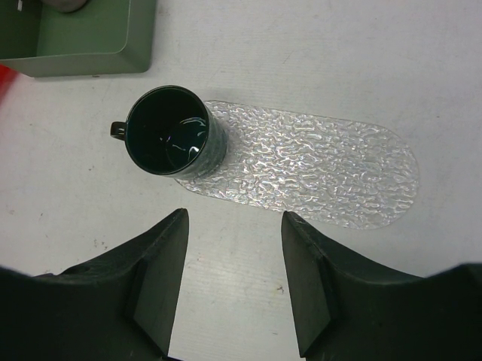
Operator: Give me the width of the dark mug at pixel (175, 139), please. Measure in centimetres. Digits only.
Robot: 10.2
